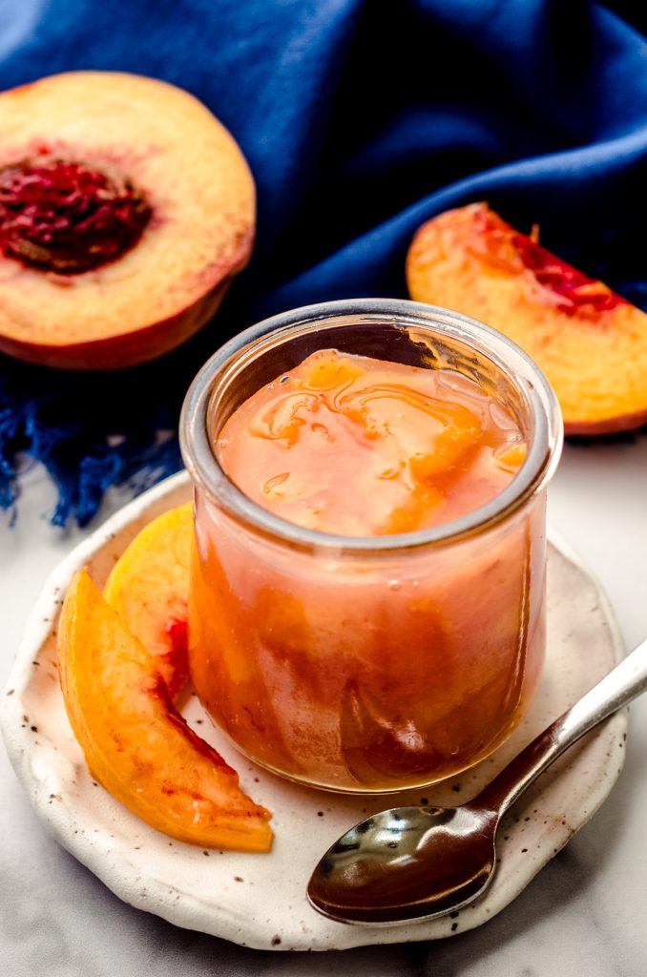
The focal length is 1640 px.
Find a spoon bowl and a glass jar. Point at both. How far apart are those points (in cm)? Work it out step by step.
Spoon bowl: at (406, 865), depth ~ 31.2 cm
Glass jar: at (368, 600), depth ~ 29.6 cm
Gap across the image ~ 5.2 cm
Depth gap = 31.2 - 29.6 = 1.6 cm
Total distance = sqrt(gap across the image**2 + depth gap**2) = sqrt(5.2**2 + 1.6**2) = 5.4 cm
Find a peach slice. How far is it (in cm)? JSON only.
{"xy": [145, 733], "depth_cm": 32.3}
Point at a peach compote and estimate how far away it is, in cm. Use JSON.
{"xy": [368, 611], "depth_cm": 29.7}
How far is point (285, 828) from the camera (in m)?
0.324
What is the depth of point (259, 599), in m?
0.306
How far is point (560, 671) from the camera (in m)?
0.355
